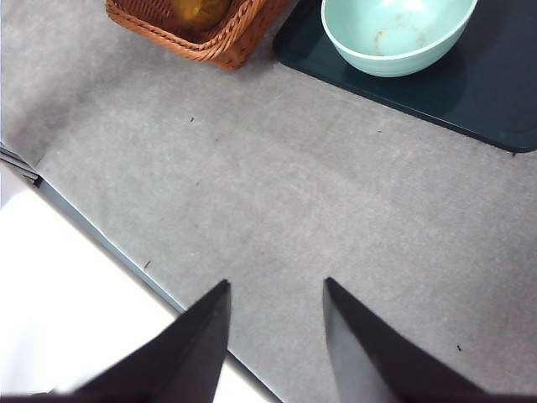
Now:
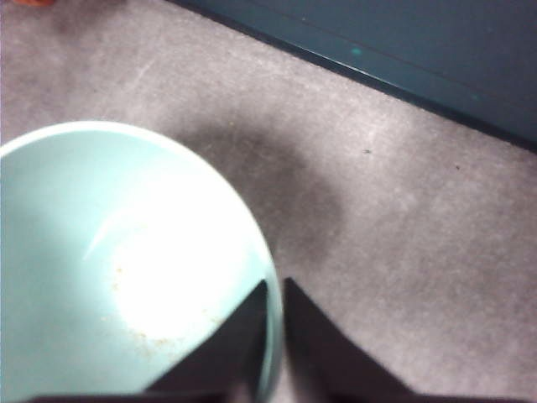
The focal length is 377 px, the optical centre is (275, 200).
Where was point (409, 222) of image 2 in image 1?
[395, 162]
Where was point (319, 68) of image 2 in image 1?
[360, 96]
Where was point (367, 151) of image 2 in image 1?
[379, 131]
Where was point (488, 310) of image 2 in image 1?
[430, 199]
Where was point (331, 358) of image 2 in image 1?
on the gripper
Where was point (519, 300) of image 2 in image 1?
[445, 195]
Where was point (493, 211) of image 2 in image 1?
[435, 157]
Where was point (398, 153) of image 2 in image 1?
[393, 132]
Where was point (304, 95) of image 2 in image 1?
[352, 107]
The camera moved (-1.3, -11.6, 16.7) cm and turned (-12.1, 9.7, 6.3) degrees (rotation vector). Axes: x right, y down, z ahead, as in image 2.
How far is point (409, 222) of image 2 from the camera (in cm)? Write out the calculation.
Same point in image 1: (395, 162)
Lens distortion: small
With the camera's turn undone = (395, 162) rotated by (12.1, -9.7, -6.3) degrees = (322, 72)
Shift in y = 72 - 222 = -150 px
Pixels from centre = 72 - 200 = -128 px
Depth = (focal length * move down - pixels from centre * move ahead) / shift = (377 * (-11.6) - (-128) * 16.7) / (-150) = (-4373.2 - (-2137.6)) / (-150) = -2235.6 / (-150) = 14.9 cm
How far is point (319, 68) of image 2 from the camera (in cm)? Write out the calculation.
Same point in image 1: (360, 96)
Lens distortion: small
With the camera's turn undone = (360, 96) rotated by (12.1, -9.7, -6.3) degrees = (282, 1)
Shift in y = 1 - 68 = -67 px
Pixels from centre = 1 - 200 = -199 px
Depth = (focal length * move down - pixels from centre * move ahead) / shift = (377 * (-11.6) - (-199) * 16.7) / (-67) = (-4373.2 - (-3323.3)) / (-67) = -1049.9 / (-67) = 15.7 cm
